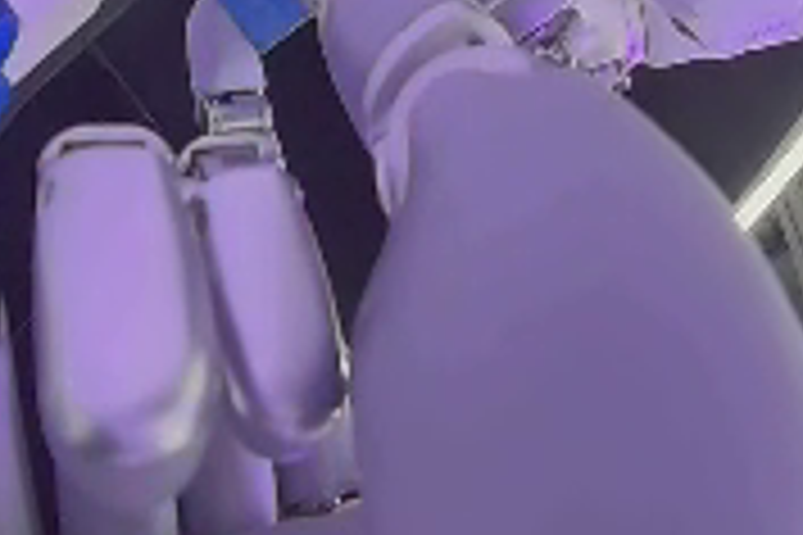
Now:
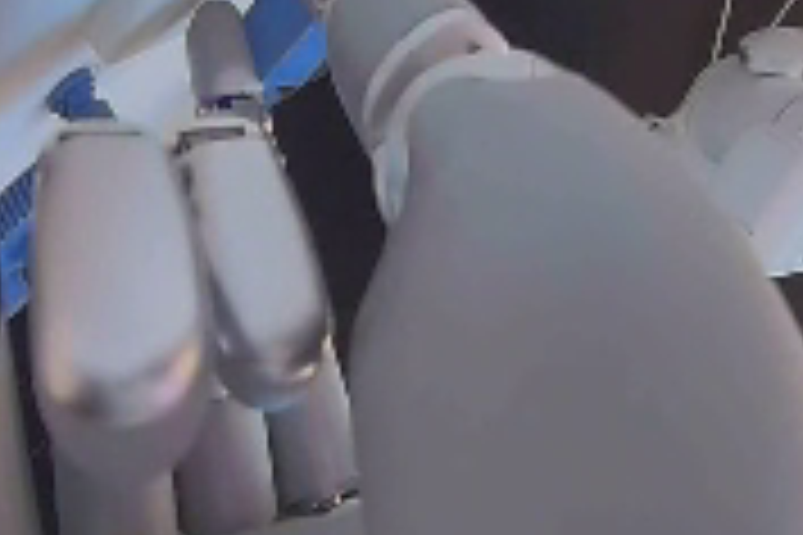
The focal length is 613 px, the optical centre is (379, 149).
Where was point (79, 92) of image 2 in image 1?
out of view
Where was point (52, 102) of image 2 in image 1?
out of view
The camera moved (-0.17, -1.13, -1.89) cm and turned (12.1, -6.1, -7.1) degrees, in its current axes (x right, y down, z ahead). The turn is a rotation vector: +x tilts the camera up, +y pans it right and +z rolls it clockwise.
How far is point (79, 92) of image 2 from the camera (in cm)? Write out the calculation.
Same point in image 1: out of view, so can't triangulate
Depth ≈ 14.8 cm
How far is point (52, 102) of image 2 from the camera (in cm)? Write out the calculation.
Same point in image 1: out of view, so can't triangulate
Depth ≈ 14.7 cm
